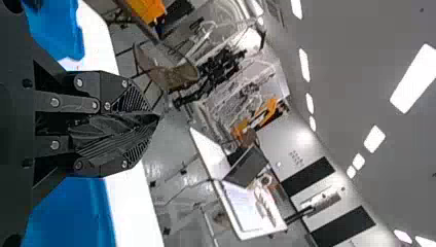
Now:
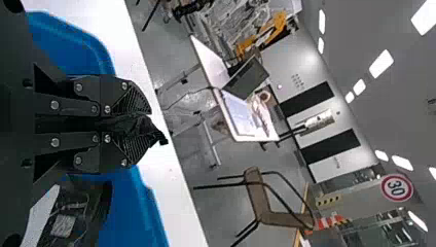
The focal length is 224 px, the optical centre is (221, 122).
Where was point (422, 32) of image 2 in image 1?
[403, 110]
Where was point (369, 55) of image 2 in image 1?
[361, 130]
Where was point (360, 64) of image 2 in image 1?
[354, 139]
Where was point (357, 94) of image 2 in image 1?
[358, 168]
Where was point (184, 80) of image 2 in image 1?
[183, 171]
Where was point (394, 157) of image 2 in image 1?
[418, 239]
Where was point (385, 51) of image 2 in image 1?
[375, 127]
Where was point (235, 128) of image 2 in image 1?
[239, 222]
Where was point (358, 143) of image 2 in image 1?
[372, 222]
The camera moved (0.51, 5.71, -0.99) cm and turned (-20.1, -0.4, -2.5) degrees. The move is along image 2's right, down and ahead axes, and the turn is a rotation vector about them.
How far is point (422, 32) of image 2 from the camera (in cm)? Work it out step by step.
Same point in image 1: (403, 110)
Lens distortion: small
Without the rotation = (403, 110) rotated by (20.1, 0.4, 2.5) degrees = (422, 35)
Shift in y = 35 - 32 = 3 px, too small to triangulate
Estimated depth ≈ 277.8 cm
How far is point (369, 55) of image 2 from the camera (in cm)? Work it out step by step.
Same point in image 1: (361, 130)
Lens distortion: small
Without the rotation = (361, 130) rotated by (20.1, 0.4, 2.5) degrees = (371, 56)
Shift in x = 371 - 369 = 2 px, too small to triangulate
Estimated depth ≈ 466.8 cm
